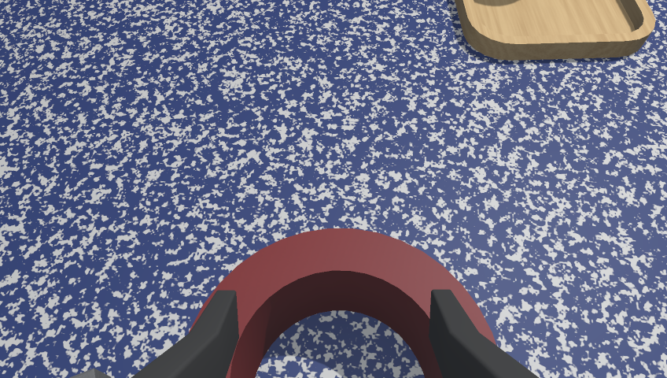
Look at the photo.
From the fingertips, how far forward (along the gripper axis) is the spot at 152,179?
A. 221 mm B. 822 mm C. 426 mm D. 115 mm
D

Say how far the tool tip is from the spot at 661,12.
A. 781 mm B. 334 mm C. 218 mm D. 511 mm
B

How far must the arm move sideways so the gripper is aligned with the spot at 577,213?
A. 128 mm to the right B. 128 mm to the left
A

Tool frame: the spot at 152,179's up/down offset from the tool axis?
18 mm up.

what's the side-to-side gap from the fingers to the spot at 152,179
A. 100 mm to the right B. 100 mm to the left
B

